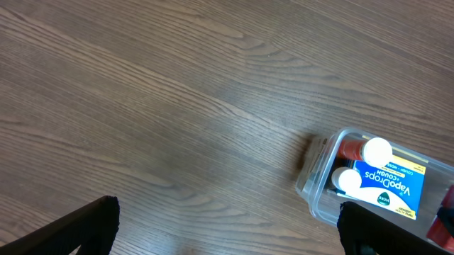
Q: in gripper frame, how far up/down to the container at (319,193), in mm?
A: 133 mm down
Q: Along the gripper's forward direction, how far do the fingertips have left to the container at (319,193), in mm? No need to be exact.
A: 157 mm
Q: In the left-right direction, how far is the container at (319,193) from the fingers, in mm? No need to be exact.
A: 118 mm to the right
